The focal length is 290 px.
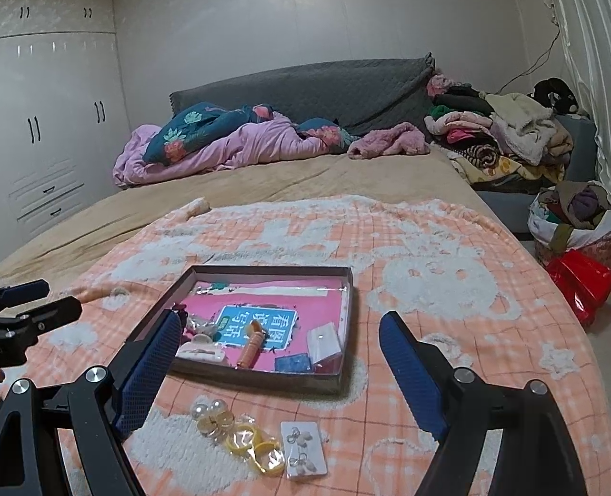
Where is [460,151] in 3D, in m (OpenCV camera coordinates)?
(0.879, -0.529, 1.412)

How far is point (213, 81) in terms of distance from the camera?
2.16m

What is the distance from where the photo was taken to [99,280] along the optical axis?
0.58m

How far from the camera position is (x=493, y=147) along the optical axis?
1296mm

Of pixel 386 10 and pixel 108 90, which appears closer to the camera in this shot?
pixel 386 10

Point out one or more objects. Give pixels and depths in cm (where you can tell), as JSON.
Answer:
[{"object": "orange spiral hair tie", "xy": [251, 345]}, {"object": "red bag", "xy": [582, 283]}, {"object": "earring card", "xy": [304, 450], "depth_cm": 23.7}, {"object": "pink floor", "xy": [322, 310], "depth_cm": 44.7}]

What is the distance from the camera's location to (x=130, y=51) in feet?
6.92

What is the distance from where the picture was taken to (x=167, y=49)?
2.06 m

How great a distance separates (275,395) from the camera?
1.026 feet

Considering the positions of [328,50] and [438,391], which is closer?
[438,391]

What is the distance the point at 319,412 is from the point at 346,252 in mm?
369

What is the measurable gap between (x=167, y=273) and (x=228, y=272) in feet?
0.52

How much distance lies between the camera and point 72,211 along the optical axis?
1.95 metres

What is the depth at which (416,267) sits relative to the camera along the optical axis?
1.713 feet

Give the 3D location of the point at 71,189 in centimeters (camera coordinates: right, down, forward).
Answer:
(-204.7, -50.8, 192.9)

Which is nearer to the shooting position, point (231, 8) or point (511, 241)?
point (511, 241)

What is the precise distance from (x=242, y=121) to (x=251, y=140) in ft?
0.82

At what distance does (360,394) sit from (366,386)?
0.041ft
